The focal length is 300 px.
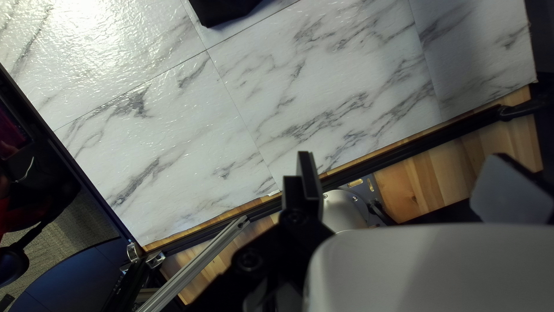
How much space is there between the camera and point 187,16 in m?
0.46

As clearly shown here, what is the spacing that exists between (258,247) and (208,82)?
1.432 feet

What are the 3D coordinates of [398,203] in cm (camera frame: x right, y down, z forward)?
(25.0, 8.7, 58.3)

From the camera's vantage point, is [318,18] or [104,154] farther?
[104,154]

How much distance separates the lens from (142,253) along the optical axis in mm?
617

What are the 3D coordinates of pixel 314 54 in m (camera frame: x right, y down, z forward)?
(0.073, -0.163, 0.481)

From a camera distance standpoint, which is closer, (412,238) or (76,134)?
(412,238)

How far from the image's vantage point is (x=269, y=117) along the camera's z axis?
517mm

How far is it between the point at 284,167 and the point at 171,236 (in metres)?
0.27

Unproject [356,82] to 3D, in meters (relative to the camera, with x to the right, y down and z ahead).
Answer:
(0.145, -0.122, 0.496)

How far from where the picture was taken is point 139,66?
0.49 m

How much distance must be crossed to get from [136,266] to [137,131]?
0.27 meters

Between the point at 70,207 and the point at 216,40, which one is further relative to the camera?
the point at 70,207

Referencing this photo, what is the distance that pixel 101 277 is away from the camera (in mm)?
892

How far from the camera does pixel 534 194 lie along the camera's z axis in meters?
0.12

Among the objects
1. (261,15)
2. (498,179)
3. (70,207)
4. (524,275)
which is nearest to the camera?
(524,275)

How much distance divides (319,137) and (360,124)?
0.07 metres

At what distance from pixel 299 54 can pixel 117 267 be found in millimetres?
789

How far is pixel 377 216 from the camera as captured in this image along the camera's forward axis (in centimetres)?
57.4

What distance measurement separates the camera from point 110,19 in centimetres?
46.4

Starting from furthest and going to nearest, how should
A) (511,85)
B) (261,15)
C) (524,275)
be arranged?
1. (511,85)
2. (261,15)
3. (524,275)

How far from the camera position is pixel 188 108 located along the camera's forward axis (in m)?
0.51

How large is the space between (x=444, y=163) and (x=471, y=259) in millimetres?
555
